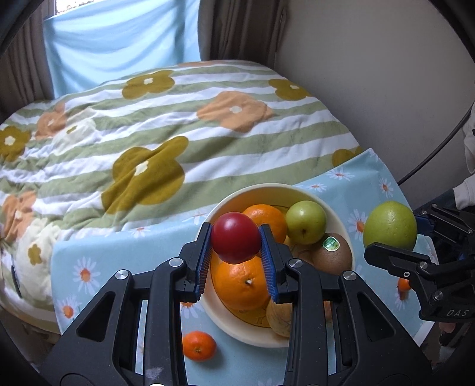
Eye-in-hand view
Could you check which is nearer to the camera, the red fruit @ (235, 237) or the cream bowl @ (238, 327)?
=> the red fruit
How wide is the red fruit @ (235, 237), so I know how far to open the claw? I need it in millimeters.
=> 29 millimeters
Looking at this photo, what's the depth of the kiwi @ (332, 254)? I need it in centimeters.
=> 17.7 centimeters
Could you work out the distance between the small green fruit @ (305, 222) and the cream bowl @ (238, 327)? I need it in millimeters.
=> 137 millimeters
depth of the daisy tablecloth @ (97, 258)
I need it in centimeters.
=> 17.6 centimeters
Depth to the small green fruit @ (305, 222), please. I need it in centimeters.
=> 19.2 centimeters
